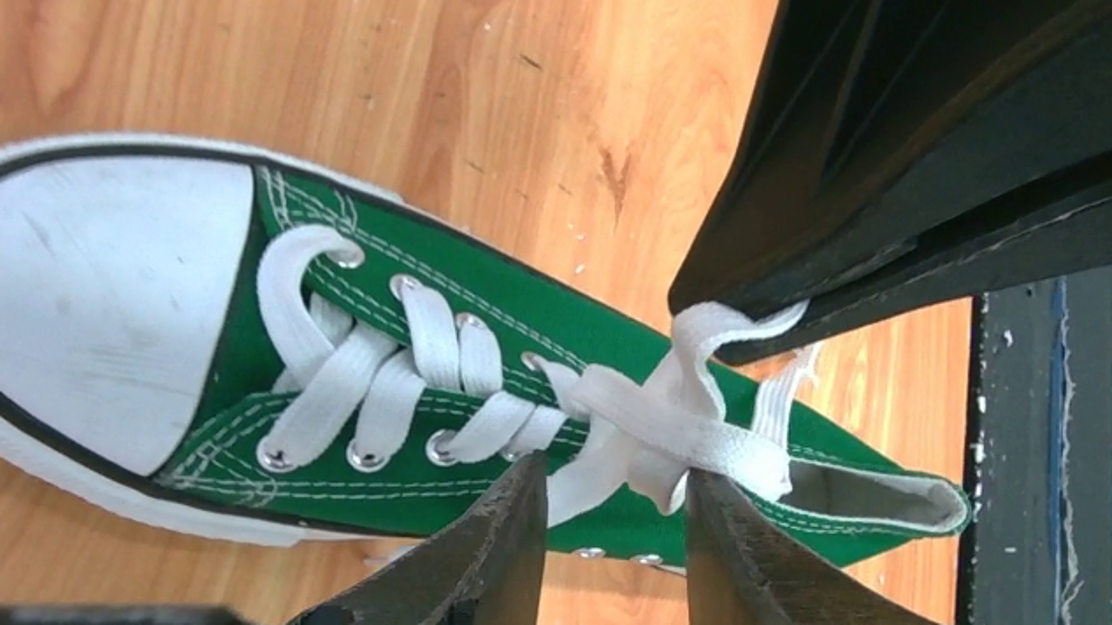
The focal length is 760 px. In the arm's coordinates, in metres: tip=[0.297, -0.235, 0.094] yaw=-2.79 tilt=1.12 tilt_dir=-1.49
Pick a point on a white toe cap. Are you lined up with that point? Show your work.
White toe cap: pixel (90, 255)
Spot straight below the gripper: (616, 473)
Gap right in the image ≈ -0.094 m
Gap up in the image ≈ 0.040 m
Image right, in the arm's axes = (cos(yaw), sin(yaw)) = (cos(-2.79), sin(-2.79)) = (-0.939, -0.344)
Image up, in the arm's axes = (-sin(yaw), cos(yaw)) = (0.344, -0.939)
Move = gap right * image right + gap up * image up = -0.094 * (-0.939, -0.344) + 0.040 * (0.344, -0.939) = (0.102, -0.005) m
New position = tip + move = (0.297, -0.235) + (0.102, -0.005) = (0.399, -0.240) m
Distance to move = sqrt(0.102^2 + (-0.005)^2) = 0.102 m
Lined up (within 0.02 m)? 0.102 >= 0.02, so no
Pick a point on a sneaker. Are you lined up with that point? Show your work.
Sneaker: pixel (213, 334)
Spot straight below the gripper: (616, 473)
Gap right in the image ≈ -0.072 m
Gap up in the image ≈ 0.027 m
Image right, in the arm's axes = (cos(yaw), sin(yaw)) = (cos(-2.79), sin(-2.79)) = (-0.939, -0.344)
Image up, in the arm's axes = (-sin(yaw), cos(yaw)) = (0.344, -0.939)
Move = gap right * image right + gap up * image up = -0.072 * (-0.939, -0.344) + 0.027 * (0.344, -0.939) = (0.077, -0.001) m
New position = tip + move = (0.297, -0.235) + (0.077, -0.001) = (0.374, -0.236) m
Distance to move = sqrt(0.077^2 + (-0.001)^2) = 0.077 m
Lined up (within 0.02 m)? 0.077 >= 0.02, so no
